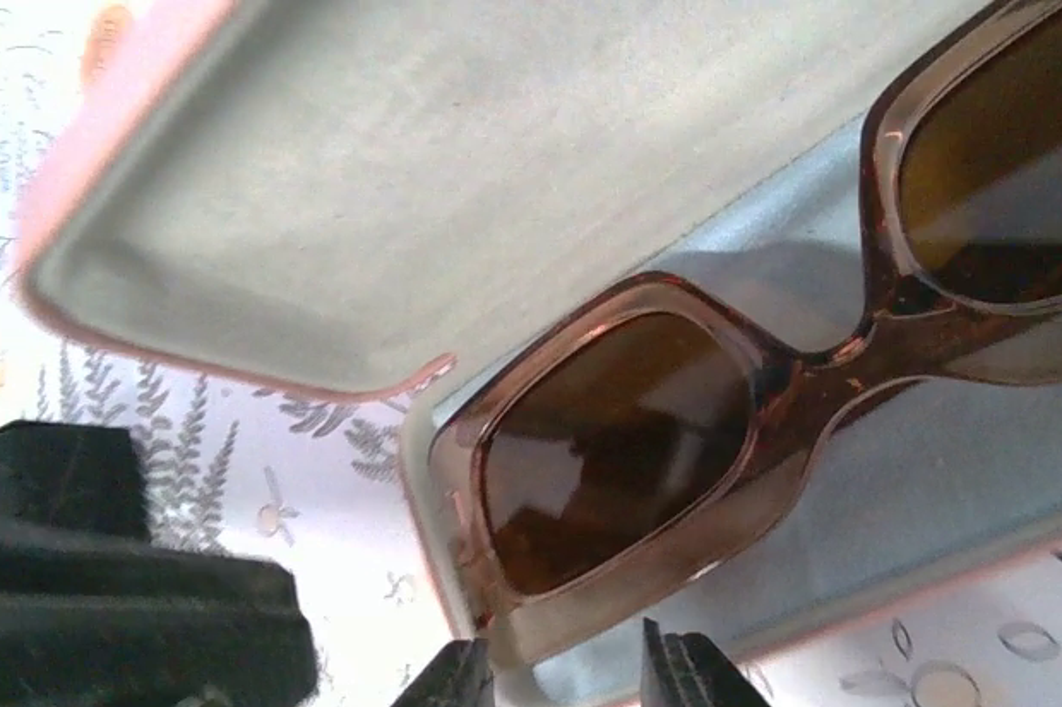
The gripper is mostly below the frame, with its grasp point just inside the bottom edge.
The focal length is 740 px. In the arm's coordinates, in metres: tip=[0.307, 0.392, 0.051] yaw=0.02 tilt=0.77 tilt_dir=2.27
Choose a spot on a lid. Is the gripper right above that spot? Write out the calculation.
Lid: at (353, 180)
Where the gripper would land: (698, 637)
Offset right in the picture ≈ -0.031 m
Offset up in the picture ≈ 0.072 m
Picture right, in the arm's axes = (cos(yaw), sin(yaw)) = (cos(0.02), sin(0.02)) = (1.000, 0.020)
Picture up, in the arm's axes = (-sin(yaw), cos(yaw)) = (-0.020, 1.000)
Move = offset right · picture right + offset up · picture up = -0.031 · (1.000, 0.020) + 0.072 · (-0.020, 1.000) = (-0.032, 0.071) m
Goal = tip + move = (0.307, 0.392) + (-0.032, 0.071) = (0.275, 0.463) m
Distance to move = √((-0.032)² + 0.071²) = 0.078 m
Lined up (within 0.02 m)? 0.078 ≥ 0.02, so no
